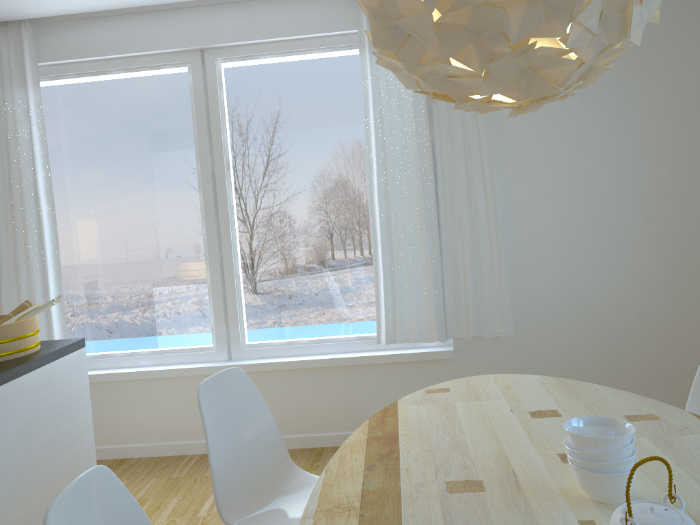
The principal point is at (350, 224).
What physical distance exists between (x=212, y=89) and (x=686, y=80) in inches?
109

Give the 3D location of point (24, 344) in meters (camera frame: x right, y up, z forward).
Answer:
(-1.28, -0.47, 2.38)

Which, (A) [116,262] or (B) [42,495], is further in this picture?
(A) [116,262]

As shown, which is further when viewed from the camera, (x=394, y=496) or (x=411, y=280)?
(x=411, y=280)

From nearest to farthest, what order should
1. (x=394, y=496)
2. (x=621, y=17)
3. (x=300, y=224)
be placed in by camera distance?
1. (x=621, y=17)
2. (x=394, y=496)
3. (x=300, y=224)

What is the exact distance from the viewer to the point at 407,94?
11.4ft

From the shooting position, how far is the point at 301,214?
3713mm

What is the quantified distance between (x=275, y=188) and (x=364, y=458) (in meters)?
2.28

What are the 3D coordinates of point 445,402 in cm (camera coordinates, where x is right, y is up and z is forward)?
(33, -61, 208)

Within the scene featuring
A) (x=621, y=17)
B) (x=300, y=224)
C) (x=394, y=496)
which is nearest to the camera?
(x=621, y=17)

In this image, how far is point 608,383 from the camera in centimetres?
353

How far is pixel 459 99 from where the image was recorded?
125 cm

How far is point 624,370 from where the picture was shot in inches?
139

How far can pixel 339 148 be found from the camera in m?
3.68

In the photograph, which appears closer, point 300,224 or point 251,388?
point 251,388

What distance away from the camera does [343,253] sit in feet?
12.1

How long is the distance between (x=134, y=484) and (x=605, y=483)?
2.83 metres

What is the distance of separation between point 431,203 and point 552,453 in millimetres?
1990

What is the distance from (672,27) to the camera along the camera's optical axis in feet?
11.3

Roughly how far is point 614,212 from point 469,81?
268 cm

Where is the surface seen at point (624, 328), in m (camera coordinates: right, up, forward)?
(1.59, -0.60, 3.51)

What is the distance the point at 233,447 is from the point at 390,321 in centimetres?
162

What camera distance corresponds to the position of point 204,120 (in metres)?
3.70
